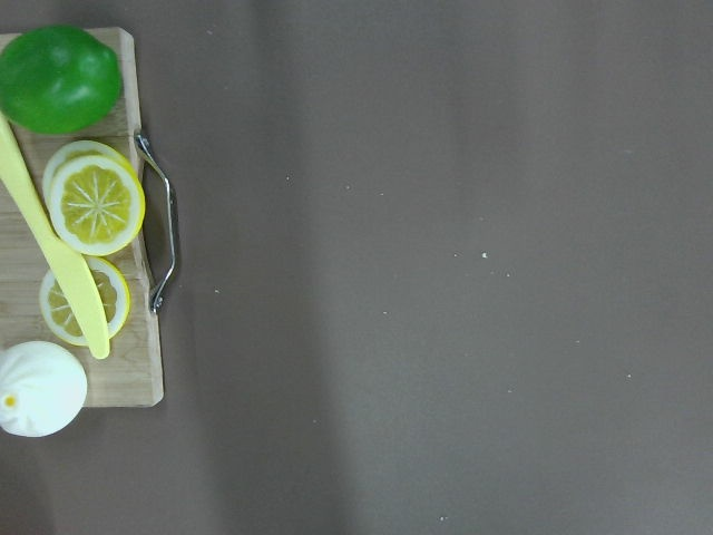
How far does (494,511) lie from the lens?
352mm

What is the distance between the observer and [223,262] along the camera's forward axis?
0.340m

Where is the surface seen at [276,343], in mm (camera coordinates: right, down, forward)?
(-54, 52, 345)

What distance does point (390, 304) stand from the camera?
338mm

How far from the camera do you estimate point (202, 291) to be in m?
0.343

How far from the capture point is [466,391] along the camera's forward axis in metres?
0.343

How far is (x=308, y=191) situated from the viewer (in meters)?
0.332

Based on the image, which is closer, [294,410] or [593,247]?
[593,247]

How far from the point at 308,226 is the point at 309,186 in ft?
0.085

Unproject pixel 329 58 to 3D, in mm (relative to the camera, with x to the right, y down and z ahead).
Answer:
(-17, -129, 321)

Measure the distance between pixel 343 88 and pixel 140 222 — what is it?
0.149 metres

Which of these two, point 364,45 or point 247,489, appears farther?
point 247,489

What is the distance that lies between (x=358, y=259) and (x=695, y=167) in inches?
8.57

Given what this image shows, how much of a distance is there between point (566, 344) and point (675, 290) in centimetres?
7.6

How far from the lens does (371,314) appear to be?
33.9 centimetres

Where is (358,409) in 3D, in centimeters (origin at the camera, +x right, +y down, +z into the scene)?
(0.1, 9.7, 34.8)

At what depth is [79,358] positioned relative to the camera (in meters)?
0.335

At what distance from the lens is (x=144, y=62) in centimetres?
32.7

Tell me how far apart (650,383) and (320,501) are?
23.5 cm

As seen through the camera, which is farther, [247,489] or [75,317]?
[247,489]

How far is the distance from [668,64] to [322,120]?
0.215 m
